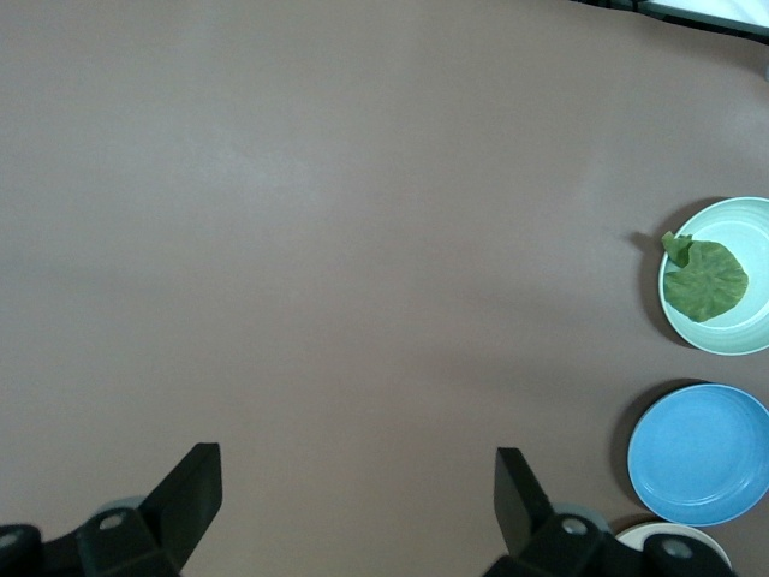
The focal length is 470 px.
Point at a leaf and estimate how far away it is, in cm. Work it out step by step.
Pixel: (709, 287)
Edges: (682, 312), (730, 252)
Size in pixels = √((730 − 682)² + (312 − 252)²) = 77 px
True size ≈ 9.3 cm
Distance = focal length × true size ÷ size in pixels = 470 × 9.3 ÷ 77 = 56.8 cm
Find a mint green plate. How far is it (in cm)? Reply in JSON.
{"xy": [735, 222], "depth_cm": 58.1}
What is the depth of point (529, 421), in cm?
62.5
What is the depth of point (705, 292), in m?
0.589
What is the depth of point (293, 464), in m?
0.634
